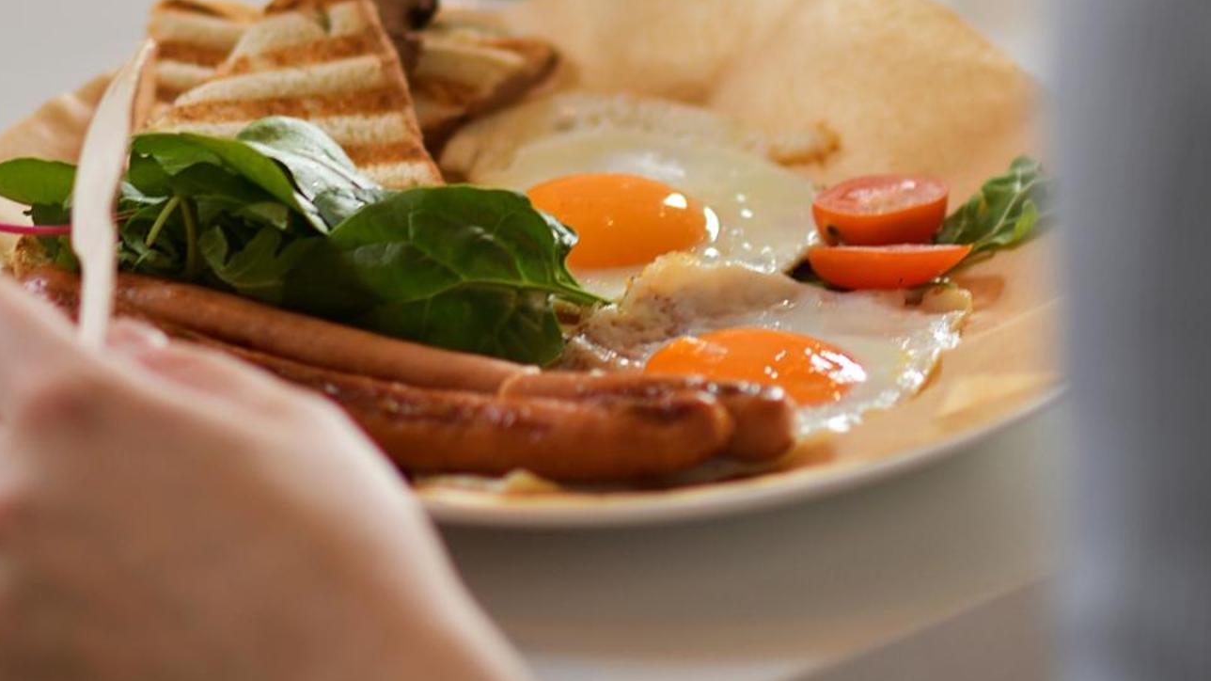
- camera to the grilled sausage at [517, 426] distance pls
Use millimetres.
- 749 millimetres
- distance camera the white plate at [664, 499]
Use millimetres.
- 741 millimetres
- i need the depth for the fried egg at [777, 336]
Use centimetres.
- 82 centimetres
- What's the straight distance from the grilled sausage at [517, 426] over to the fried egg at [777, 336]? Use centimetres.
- 9 centimetres
